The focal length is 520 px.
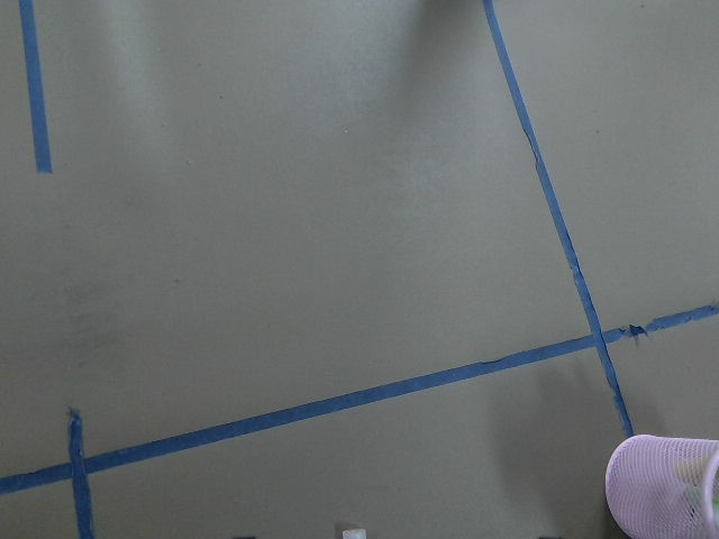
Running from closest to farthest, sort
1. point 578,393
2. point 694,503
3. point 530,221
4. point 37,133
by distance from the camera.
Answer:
point 694,503 < point 37,133 < point 578,393 < point 530,221

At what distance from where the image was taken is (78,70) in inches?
15.72

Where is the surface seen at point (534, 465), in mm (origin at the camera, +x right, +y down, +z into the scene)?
(133, 148, 400)

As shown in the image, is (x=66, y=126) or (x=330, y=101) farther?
(x=330, y=101)

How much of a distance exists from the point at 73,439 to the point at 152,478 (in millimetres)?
56

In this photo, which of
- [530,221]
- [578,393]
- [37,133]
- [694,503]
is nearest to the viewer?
[694,503]

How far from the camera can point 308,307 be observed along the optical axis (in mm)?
393

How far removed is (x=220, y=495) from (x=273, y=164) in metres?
0.24

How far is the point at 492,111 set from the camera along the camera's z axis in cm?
47.4

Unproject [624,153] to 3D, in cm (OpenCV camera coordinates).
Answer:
(25.1, -11.3, 49.5)

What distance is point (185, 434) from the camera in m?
0.35

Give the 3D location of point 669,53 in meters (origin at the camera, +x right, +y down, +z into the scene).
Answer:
(0.322, -0.229, 0.542)

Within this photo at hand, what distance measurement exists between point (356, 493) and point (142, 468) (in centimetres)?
14.5

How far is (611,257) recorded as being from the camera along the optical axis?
463 mm

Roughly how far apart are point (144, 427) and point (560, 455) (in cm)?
30.8

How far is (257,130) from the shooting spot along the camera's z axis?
419mm

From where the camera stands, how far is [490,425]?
0.40m

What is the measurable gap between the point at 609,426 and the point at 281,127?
359 millimetres

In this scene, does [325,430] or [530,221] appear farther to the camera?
[530,221]

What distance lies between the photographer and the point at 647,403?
0.43 m

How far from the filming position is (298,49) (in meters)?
0.45

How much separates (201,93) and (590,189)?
1.141ft

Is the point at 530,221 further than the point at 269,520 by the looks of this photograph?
Yes
